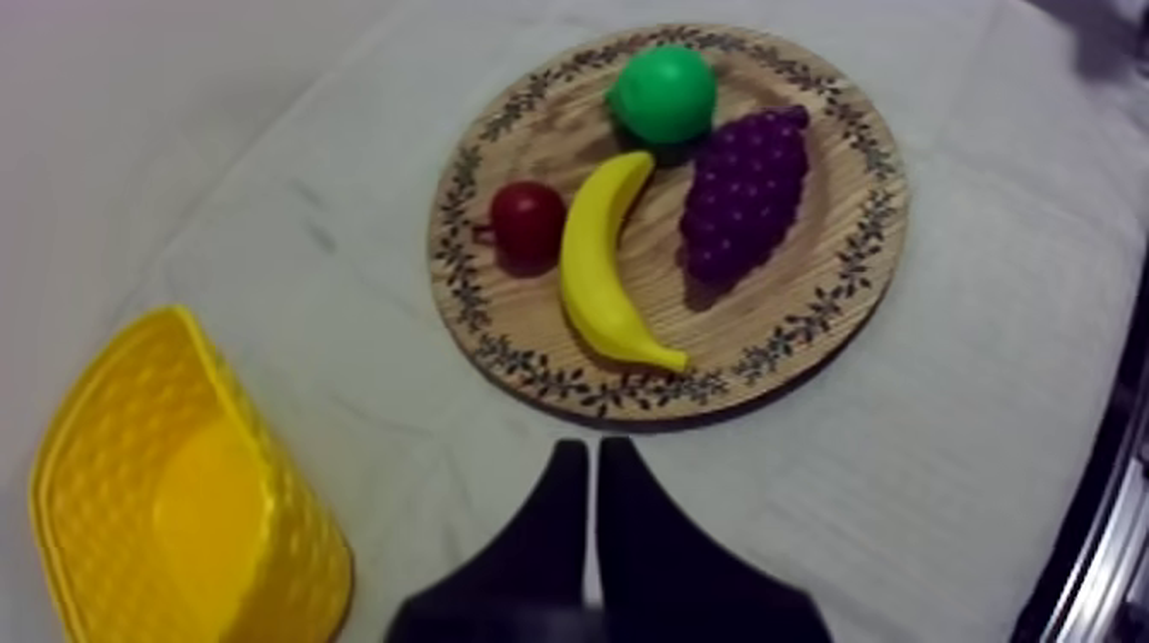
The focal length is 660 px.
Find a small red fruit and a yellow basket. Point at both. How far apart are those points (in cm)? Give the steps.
Small red fruit: at (529, 211), depth: about 40.2 cm
Yellow basket: at (194, 549), depth: about 40.4 cm
Gap in the image plane: about 34.2 cm
Depth gap = 40.4 - 40.2 = 0.2 cm
Distance = sqrt(gap in the image plane^2 + depth gap^2) = sqrt(34.2^2 + 0.2^2) = 34.2 cm
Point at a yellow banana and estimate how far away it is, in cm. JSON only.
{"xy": [604, 315], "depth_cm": 36.1}
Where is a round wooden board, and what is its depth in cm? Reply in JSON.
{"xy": [756, 336], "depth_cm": 36.2}
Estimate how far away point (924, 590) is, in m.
0.284
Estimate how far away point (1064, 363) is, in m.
0.308
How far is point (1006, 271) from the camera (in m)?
0.342
